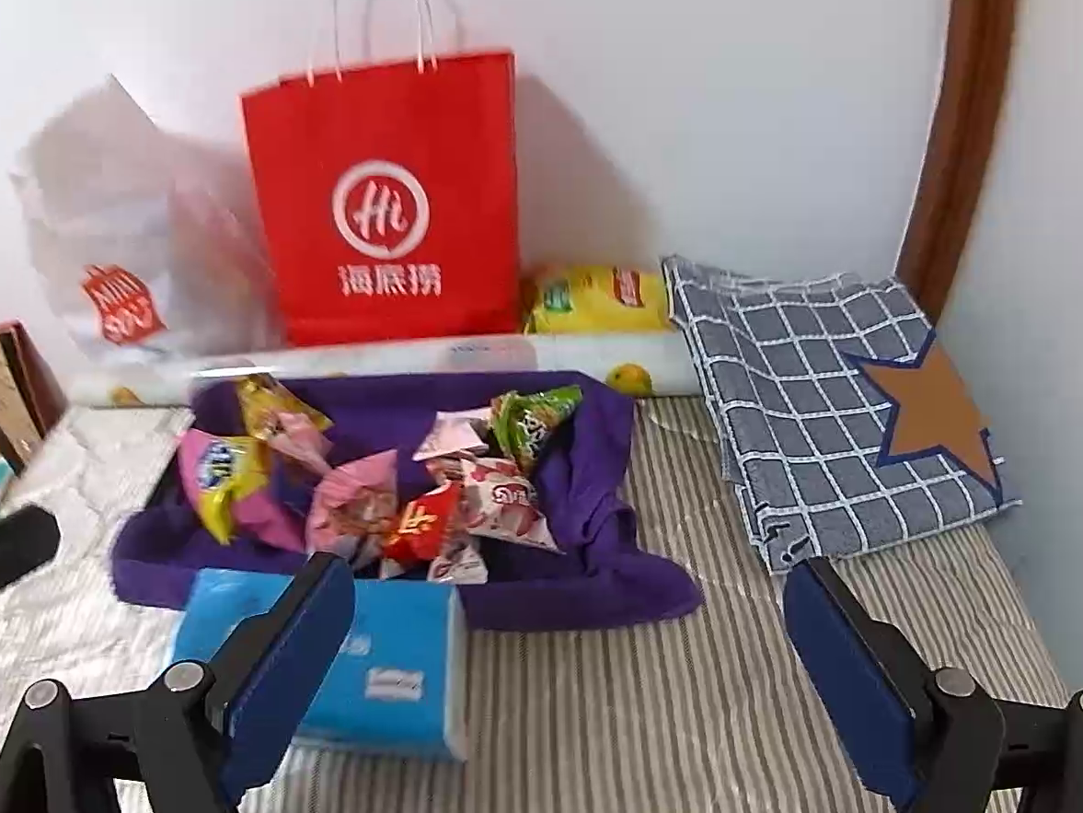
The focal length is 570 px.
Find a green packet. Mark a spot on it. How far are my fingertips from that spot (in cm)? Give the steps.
Where the fingertips would meet: pixel (575, 561), depth ≈ 12.9 cm
Green packet: pixel (524, 420), depth ≈ 39.0 cm
Forward = object depth - fingertip depth = 39.0 - 12.9 = 26.1 cm
Right of the fingertips ≈ -3.2 cm
Down from the fingertips ≈ -2.6 cm
Straight-line distance = sqrt(forward^2 + right^2 + down^2) = sqrt(26.1^2 + (-3.2)^2 + (-2.6)^2) = 26.4 cm
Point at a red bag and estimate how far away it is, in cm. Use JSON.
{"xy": [386, 170], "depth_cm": 40.4}
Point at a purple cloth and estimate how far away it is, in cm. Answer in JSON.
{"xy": [602, 582], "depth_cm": 30.0}
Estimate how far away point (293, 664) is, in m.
0.078
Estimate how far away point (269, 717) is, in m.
0.067
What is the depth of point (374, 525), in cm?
32.6
